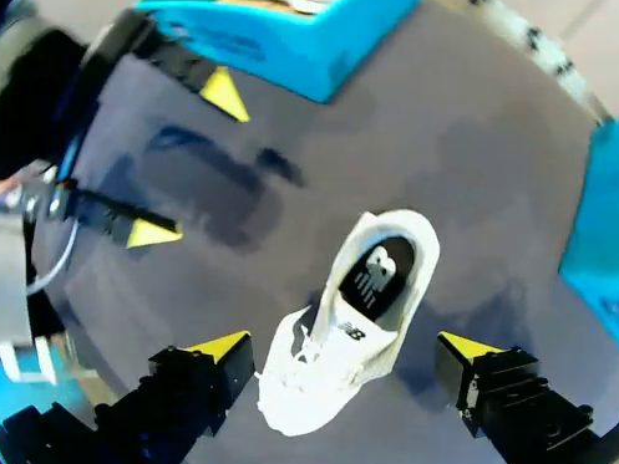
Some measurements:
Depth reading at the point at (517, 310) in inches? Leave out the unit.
10.1
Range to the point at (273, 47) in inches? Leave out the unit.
9.3
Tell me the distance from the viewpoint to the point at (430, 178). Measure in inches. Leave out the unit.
11.3
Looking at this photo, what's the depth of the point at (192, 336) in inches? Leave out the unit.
12.6
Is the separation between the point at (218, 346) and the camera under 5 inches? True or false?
True
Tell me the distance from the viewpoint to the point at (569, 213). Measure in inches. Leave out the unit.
9.8
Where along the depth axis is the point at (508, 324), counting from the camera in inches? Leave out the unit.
10.2
